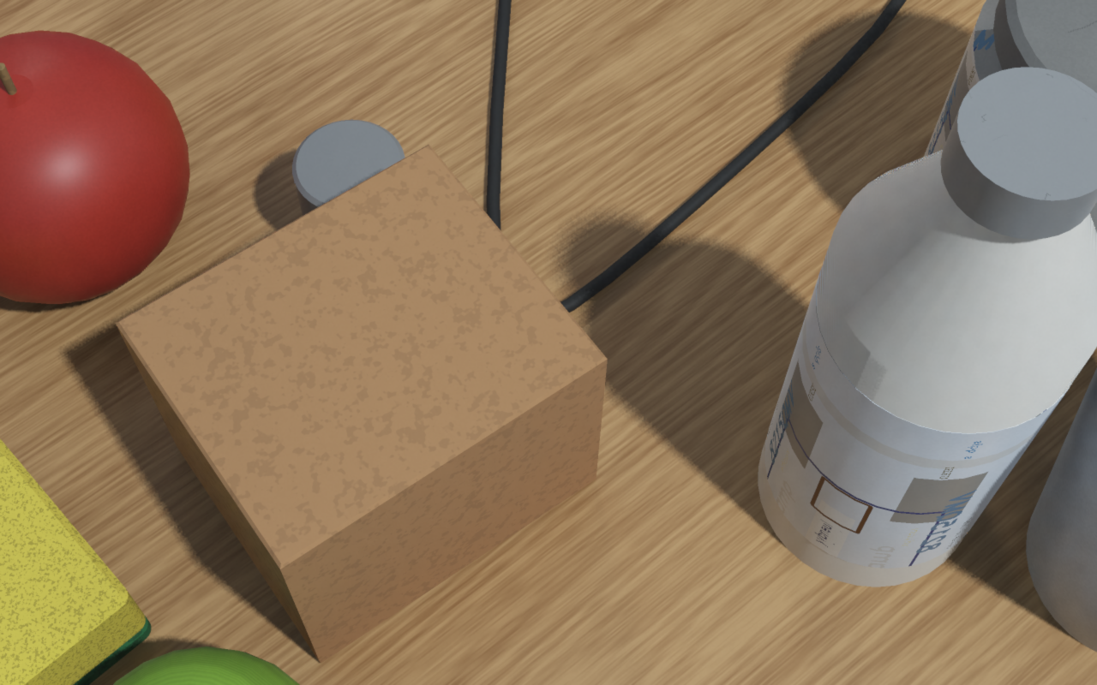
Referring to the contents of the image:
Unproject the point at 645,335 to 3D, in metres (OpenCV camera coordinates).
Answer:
(0.029, -0.002, 0.446)

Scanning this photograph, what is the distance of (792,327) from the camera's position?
0.448 meters

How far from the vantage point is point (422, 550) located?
38.1 centimetres

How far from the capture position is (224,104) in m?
0.484

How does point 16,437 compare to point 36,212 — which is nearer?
point 36,212

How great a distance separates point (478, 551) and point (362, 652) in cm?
4.0

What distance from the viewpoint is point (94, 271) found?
1.356 feet

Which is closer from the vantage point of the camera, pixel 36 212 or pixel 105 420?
pixel 36 212

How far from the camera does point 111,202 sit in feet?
1.322

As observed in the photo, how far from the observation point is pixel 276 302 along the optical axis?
365 millimetres

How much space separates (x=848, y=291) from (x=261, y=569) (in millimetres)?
173

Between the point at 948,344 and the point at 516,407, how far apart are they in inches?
3.99

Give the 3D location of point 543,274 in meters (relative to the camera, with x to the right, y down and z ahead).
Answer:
(-0.001, -0.020, 0.456)

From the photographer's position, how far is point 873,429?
33.5 centimetres

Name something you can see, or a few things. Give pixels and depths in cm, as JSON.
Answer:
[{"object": "bottle", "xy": [939, 335], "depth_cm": 30.3}]

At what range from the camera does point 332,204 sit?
0.379 metres

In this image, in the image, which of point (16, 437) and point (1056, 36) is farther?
point (16, 437)

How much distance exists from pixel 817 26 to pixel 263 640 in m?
0.265
